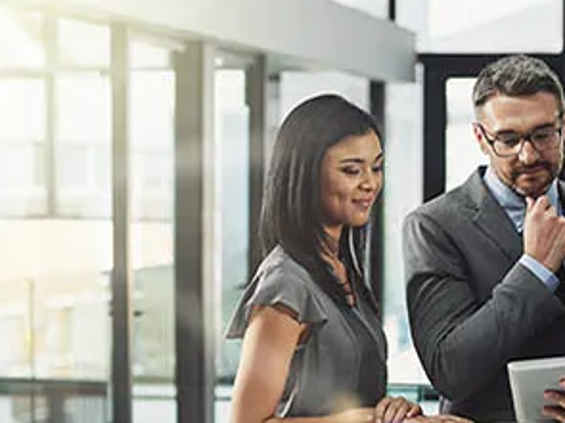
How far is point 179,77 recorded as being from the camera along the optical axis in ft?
23.9

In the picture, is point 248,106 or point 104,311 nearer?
point 104,311

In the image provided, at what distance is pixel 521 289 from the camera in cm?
275

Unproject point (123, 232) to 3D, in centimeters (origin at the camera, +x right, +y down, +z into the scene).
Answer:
(-62, 8, 657)

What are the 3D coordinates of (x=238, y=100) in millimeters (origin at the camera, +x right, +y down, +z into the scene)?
(-206, -527, 7942)

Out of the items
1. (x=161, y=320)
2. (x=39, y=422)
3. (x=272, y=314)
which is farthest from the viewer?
(x=161, y=320)

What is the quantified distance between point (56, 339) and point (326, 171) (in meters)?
3.53

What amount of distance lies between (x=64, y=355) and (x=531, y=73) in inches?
140

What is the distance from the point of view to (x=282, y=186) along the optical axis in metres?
2.69

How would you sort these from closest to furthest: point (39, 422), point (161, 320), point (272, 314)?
point (272, 314)
point (39, 422)
point (161, 320)

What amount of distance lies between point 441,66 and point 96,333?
3.75 meters

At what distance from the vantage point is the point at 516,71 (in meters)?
2.85

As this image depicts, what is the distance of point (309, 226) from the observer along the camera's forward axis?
2.69 metres

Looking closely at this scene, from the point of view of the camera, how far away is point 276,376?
8.62ft

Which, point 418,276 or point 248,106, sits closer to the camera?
point 418,276

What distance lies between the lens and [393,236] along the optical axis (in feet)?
30.7

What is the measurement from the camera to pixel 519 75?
2.84 m

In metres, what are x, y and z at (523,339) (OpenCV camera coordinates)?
(0.41, 0.22, 2.78)

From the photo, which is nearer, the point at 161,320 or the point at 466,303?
the point at 466,303

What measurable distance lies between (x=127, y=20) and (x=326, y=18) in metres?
2.09

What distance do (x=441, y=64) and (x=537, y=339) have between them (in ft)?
22.1

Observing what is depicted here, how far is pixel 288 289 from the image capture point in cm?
261

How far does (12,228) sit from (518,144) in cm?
313
